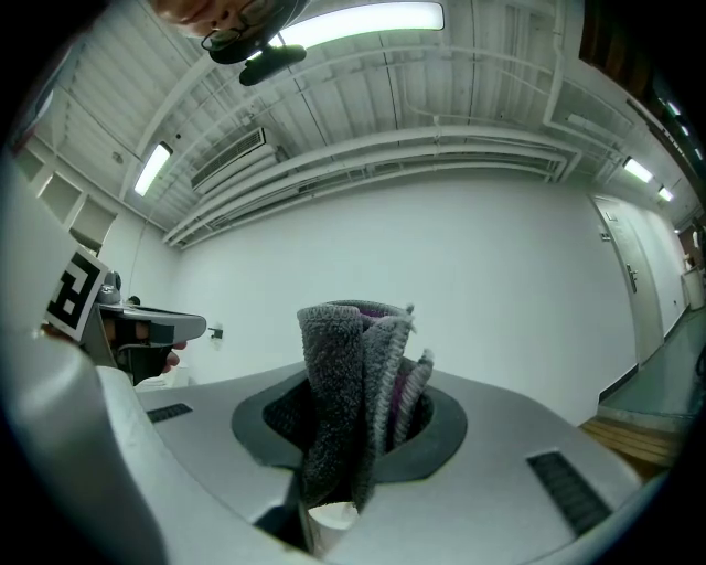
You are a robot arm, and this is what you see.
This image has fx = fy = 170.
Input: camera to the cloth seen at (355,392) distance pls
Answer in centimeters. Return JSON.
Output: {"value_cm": 6.8}
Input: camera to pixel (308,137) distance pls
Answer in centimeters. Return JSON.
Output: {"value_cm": 134.3}
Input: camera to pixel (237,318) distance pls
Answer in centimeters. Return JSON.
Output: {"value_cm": 150.6}
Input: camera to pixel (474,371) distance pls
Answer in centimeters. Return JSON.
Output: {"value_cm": 84.0}
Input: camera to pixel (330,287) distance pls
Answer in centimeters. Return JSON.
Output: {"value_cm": 133.4}
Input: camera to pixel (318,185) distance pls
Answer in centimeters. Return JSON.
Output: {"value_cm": 171.2}
